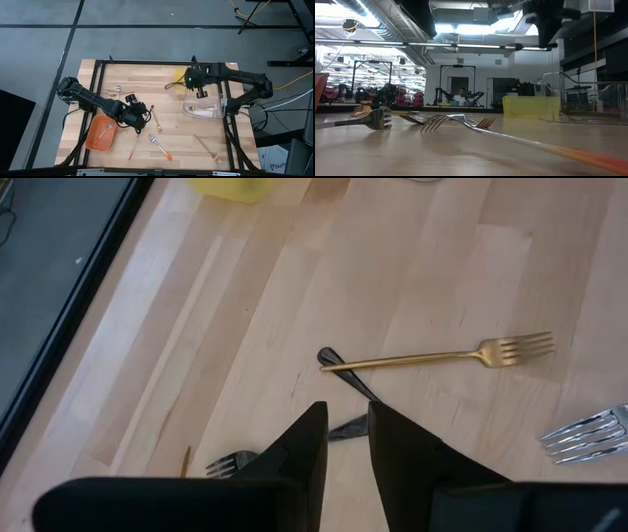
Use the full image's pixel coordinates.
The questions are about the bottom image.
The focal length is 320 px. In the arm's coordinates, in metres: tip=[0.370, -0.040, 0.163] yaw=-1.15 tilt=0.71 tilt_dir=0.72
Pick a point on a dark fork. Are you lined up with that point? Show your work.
Dark fork: at (346, 377)
Where the gripper would land if lowered straight down: (380, 444)
Offset right in the image ≈ -0.027 m
Offset up in the image ≈ 0.060 m
Image right, in the arm's axes = (cos(yaw), sin(yaw)) = (cos(-1.15), sin(-1.15)) = (0.408, -0.913)
Image up, in the arm's axes = (-sin(yaw), cos(yaw)) = (0.913, 0.408)
Move = offset right · image right + offset up · image up = -0.027 · (0.408, -0.913) + 0.060 · (0.913, 0.408) = (0.044, 0.049) m
Target = tip + move = (0.370, -0.040) + (0.044, 0.049) = (0.414, 0.009) m
Length of the move = √(0.044² + 0.049²) = 0.066 m
Lined up (within 0.02 m)? 0.066 ≥ 0.02, so no
